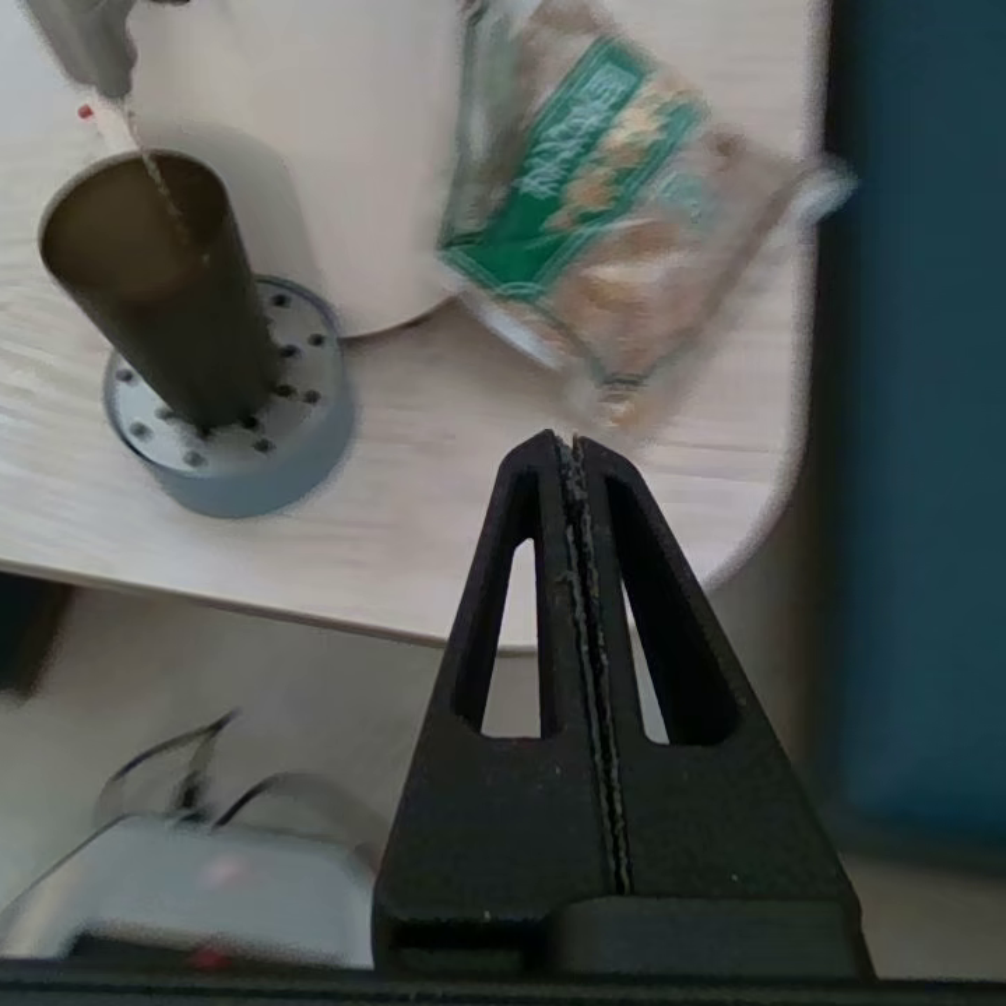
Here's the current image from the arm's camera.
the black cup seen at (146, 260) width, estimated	7.1 centimeters.
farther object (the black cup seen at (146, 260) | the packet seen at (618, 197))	The packet.
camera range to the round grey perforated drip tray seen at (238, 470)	42.8 centimeters.
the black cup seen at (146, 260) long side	12.1 centimeters.
